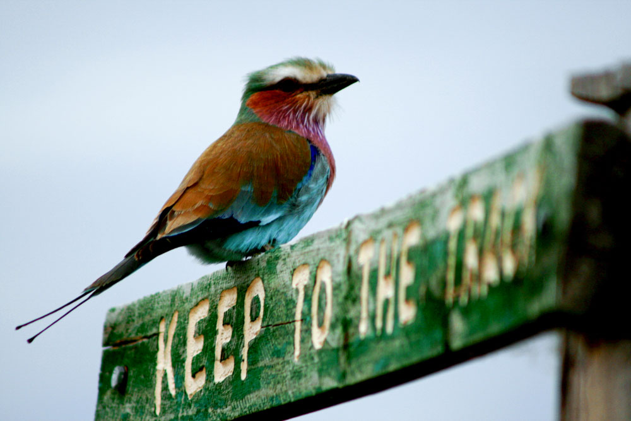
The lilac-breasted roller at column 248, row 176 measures 9.7 cm across.
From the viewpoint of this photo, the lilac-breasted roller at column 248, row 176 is 97.8 cm away.
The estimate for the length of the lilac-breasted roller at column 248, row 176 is 33.0 cm.
